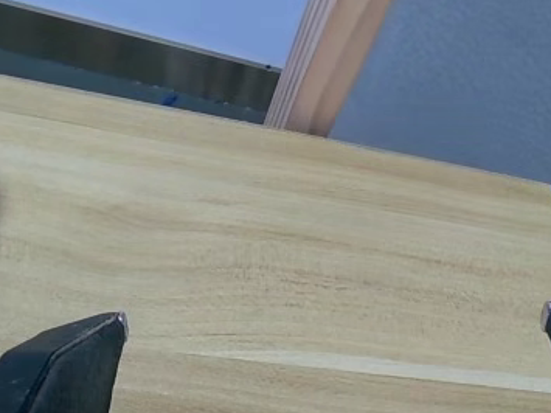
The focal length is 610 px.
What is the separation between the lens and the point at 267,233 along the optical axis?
0.737ft

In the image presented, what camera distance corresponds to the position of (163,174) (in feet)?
0.758

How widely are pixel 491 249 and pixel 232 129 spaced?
118 millimetres

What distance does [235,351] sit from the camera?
0.620 feet

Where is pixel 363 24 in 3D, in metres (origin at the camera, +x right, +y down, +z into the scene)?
(0.037, -0.076, 0.263)

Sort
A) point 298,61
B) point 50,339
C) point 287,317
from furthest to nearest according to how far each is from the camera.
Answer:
point 298,61 → point 287,317 → point 50,339

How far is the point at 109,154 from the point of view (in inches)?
9.07

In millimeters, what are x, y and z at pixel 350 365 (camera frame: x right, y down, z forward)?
(24, 52, 194)

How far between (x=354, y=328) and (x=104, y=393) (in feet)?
0.407

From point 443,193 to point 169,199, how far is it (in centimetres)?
11.7

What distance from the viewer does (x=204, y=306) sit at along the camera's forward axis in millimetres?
198

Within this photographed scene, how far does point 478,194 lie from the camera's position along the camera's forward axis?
0.268 metres

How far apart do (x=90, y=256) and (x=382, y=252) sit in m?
0.106

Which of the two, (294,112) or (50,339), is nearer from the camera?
(50,339)

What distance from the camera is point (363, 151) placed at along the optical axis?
0.887 feet

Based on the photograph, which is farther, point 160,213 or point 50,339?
point 160,213

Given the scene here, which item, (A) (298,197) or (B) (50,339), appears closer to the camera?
(B) (50,339)

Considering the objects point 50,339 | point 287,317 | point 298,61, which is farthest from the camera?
point 298,61

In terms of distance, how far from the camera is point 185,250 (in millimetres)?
212

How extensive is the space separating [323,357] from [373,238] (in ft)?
0.196

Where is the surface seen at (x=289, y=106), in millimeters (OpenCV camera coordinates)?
(7, -48, 304)

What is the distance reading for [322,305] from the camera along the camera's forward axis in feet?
0.684

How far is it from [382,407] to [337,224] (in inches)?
2.99
